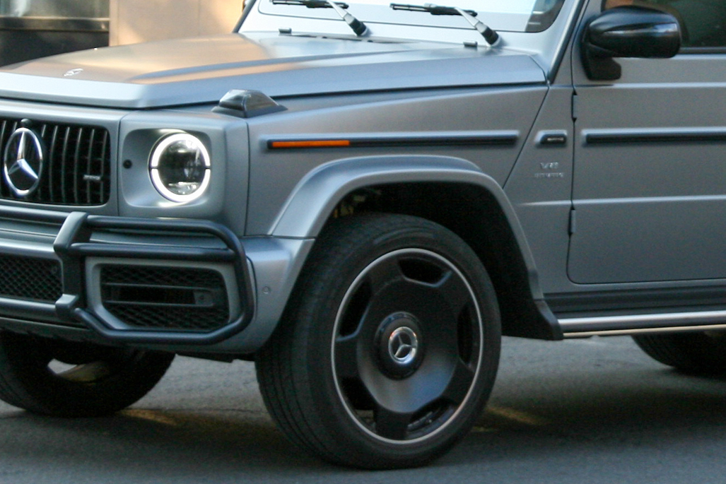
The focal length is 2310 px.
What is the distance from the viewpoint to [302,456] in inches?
295

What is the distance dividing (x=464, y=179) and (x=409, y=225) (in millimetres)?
224

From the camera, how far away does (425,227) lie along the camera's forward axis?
7.09 meters

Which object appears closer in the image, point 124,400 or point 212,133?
point 212,133

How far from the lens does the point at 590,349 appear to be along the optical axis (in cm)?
1038

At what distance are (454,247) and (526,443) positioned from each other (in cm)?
102

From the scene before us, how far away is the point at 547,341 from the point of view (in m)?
9.55

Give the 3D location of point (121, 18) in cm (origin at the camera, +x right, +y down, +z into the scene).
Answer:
(-170, -158, 1646)

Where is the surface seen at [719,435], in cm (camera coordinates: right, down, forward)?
(125, 68, 810)

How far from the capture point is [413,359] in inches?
281

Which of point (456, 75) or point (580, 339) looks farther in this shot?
point (580, 339)

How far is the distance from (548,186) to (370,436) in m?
1.00

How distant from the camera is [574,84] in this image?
739cm

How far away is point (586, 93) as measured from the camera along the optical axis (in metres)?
7.41

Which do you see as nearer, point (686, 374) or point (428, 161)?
point (428, 161)

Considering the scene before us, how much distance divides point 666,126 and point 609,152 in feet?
0.79

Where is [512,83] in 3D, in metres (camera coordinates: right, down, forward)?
(0.47, -0.50, 7.28)

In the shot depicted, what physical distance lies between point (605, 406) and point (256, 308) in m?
2.35

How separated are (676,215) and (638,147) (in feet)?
0.94

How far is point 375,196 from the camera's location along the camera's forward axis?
7139 millimetres

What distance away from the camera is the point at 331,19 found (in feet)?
26.0
